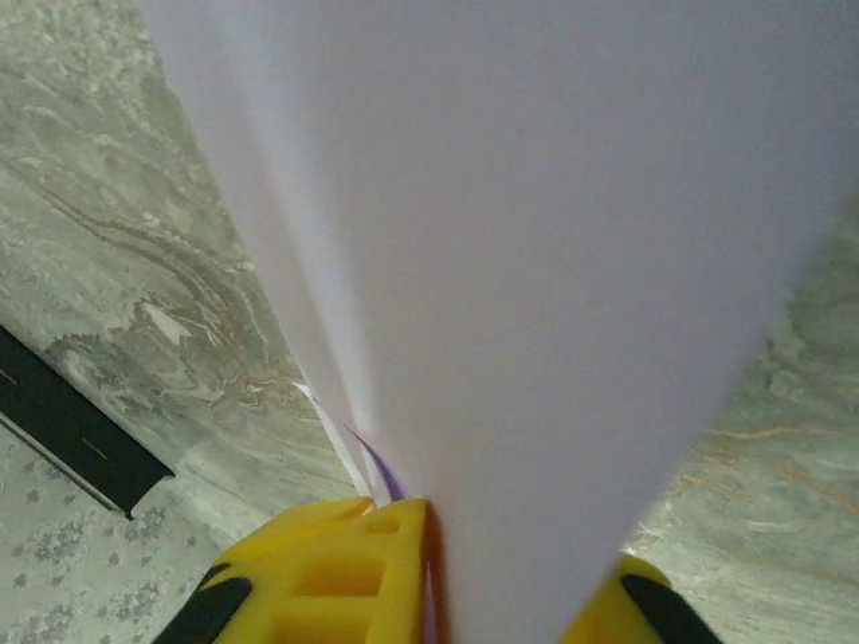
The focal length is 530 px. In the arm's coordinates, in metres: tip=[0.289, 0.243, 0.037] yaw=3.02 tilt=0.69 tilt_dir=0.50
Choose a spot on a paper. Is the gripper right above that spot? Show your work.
Paper: pixel (537, 267)
Spot straight below the gripper: (492, 435)
Error right in the picture ≈ 0.004 m
Error up in the picture ≈ 0.048 m
Picture right, in the arm's axes = (cos(yaw), sin(yaw)) = (cos(3.02), sin(3.02)) = (-0.993, 0.121)
Picture up, in the arm's axes = (-sin(yaw), cos(yaw)) = (-0.121, -0.993)
Move = error right * picture right + error up * picture up = 0.004 * (-0.993, 0.121) + 0.048 * (-0.121, -0.993) = (-0.010, -0.047) m
New position = tip + move = (0.289, 0.243) + (-0.010, -0.047) = (0.279, 0.196) m
Distance to move = sqrt((-0.010)^2 + (-0.047)^2) = 0.048 m
Lined up (within 0.02 m)? 0.048 >= 0.02, so no
